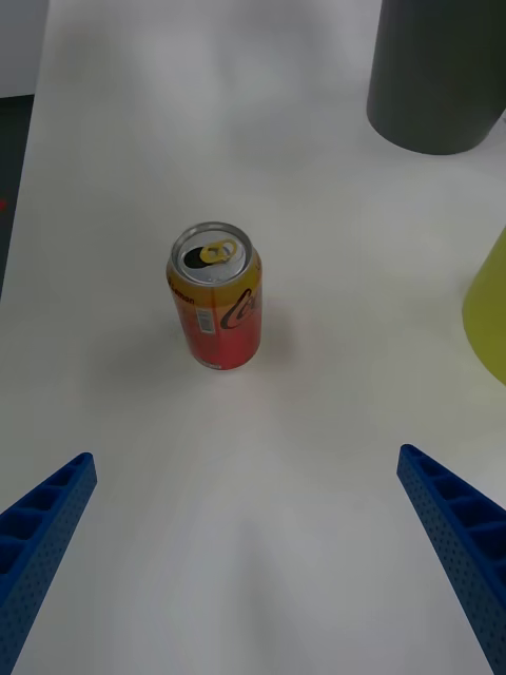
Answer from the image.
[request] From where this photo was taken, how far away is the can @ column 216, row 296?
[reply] about 27 cm
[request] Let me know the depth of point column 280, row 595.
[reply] about 28 cm
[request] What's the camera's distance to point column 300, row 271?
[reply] about 42 cm
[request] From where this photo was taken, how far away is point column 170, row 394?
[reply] about 35 cm
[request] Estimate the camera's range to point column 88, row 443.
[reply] about 33 cm
